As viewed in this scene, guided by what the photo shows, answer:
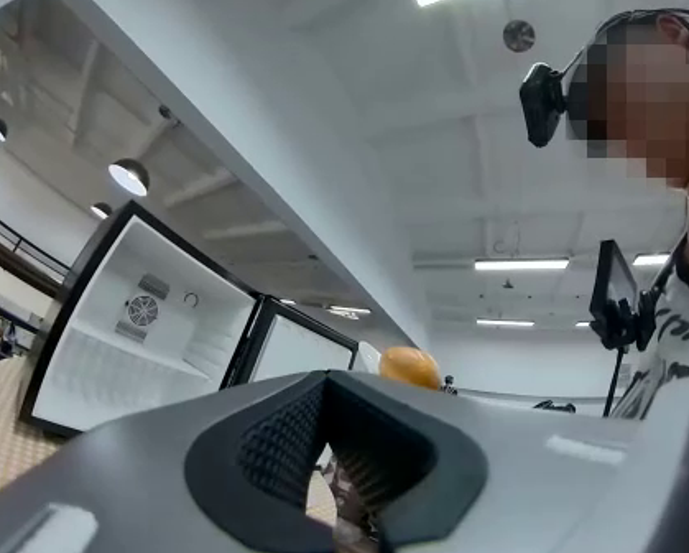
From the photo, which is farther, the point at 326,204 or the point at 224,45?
the point at 326,204

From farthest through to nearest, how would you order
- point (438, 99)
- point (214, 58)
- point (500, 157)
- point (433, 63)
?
point (500, 157) → point (438, 99) → point (433, 63) → point (214, 58)

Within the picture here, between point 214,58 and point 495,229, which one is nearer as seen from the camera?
point 214,58

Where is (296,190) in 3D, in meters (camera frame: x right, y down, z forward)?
(-0.396, -0.720, 1.959)

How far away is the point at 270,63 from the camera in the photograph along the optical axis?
157.0cm

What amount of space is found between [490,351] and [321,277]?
4.78 meters

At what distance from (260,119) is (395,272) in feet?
10.10

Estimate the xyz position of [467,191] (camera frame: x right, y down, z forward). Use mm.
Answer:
(1777, -1183, 3232)

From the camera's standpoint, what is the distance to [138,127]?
2.97m

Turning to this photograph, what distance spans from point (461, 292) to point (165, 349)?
19.356 feet

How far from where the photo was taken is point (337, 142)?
2.46 metres

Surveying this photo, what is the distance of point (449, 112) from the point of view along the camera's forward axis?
2.31 meters

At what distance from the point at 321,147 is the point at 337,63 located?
98.9cm

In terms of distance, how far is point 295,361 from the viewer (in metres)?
0.70

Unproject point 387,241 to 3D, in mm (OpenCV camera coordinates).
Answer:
(651, -532, 3707)

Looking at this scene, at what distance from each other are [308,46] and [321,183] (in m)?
1.48

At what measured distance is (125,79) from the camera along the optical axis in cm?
214.7

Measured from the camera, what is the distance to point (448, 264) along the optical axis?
475.0 cm

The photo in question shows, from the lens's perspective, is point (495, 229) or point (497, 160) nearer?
point (497, 160)

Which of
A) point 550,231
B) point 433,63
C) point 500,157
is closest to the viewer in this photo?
point 433,63

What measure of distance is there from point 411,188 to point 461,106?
4.612ft

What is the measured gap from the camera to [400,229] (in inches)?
166.05

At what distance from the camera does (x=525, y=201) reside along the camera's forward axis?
10.006 feet
